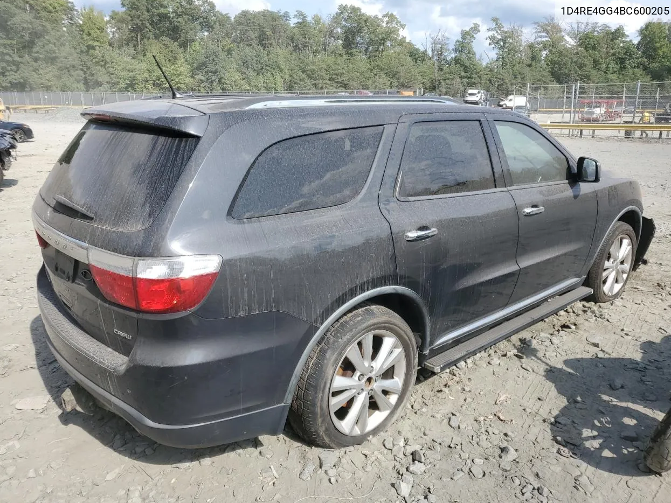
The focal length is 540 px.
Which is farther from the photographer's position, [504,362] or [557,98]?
[557,98]

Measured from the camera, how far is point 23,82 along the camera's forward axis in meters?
68.6

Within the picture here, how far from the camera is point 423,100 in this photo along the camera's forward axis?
11.5 feet

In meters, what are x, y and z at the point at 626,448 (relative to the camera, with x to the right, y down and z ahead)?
(1.58, 1.07, 2.95)

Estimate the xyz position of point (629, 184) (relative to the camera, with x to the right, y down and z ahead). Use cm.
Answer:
(260, -59, 481)

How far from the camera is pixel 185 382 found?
7.34ft

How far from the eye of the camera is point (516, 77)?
6797cm

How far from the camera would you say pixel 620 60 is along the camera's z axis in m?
67.3

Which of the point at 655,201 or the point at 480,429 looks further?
the point at 655,201

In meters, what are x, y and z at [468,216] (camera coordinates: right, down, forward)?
(0.79, -0.21, 3.24)

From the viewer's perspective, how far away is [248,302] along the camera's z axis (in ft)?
7.55

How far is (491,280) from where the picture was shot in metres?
3.46

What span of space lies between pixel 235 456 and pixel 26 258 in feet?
15.0

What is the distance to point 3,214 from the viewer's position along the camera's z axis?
28.4 ft

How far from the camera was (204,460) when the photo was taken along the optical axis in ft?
9.22

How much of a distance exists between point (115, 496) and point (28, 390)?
51.4 inches

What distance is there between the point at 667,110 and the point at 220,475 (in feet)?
91.8

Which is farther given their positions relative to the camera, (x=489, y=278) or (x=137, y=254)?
(x=489, y=278)

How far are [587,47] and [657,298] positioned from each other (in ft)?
265

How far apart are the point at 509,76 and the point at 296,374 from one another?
235 feet

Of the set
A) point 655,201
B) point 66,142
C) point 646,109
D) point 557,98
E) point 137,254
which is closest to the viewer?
point 137,254

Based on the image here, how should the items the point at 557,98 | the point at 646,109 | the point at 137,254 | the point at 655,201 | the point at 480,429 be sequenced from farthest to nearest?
the point at 557,98 → the point at 646,109 → the point at 655,201 → the point at 480,429 → the point at 137,254

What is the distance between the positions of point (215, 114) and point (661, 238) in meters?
6.55
